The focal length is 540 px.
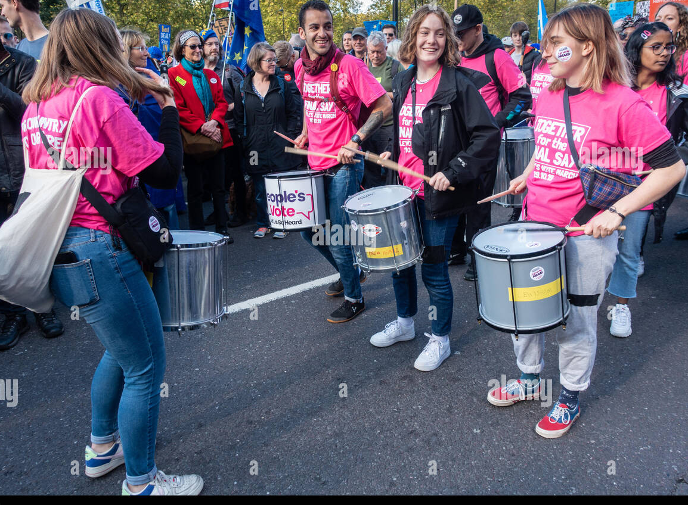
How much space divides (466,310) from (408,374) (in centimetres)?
113

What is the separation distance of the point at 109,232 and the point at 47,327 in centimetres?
252

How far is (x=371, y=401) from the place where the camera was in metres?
3.19

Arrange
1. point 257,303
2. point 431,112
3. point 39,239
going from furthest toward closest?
1. point 257,303
2. point 431,112
3. point 39,239

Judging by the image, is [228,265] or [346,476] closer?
[346,476]

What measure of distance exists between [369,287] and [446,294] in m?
1.56

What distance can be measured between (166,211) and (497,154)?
3458 mm

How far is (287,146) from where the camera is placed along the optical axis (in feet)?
20.8

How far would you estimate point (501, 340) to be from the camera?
3812mm

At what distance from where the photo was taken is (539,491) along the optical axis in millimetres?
2435

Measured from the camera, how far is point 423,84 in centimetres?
324

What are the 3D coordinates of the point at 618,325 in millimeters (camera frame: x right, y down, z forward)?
(1943, 518, 3818)

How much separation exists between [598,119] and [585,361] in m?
1.17

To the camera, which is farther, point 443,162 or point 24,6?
point 24,6

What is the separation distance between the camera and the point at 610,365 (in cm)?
344

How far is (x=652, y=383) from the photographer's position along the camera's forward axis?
10.6 ft

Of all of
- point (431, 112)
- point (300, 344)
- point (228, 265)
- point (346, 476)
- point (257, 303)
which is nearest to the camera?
point (346, 476)

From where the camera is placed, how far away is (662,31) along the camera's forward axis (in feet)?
12.1

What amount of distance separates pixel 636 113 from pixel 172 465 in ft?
8.98

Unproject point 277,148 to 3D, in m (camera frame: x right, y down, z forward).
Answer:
(-0.78, -1.21, 6.35)

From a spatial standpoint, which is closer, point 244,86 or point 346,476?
point 346,476

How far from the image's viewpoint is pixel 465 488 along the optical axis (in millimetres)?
2474

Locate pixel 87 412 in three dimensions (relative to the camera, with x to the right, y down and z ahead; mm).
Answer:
(-1512, 949, 3174)
